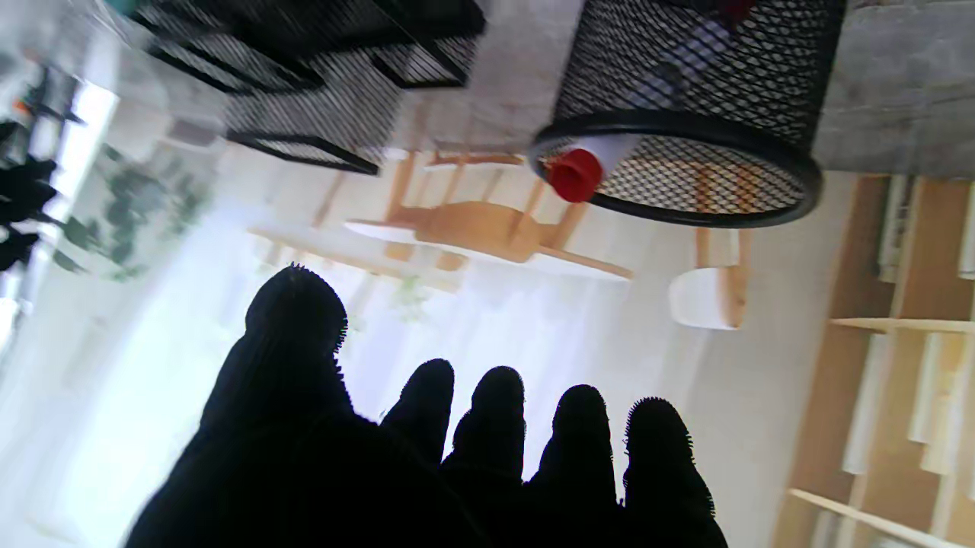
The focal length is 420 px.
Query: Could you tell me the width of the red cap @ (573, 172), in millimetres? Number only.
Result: 14
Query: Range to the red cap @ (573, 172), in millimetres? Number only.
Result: 115
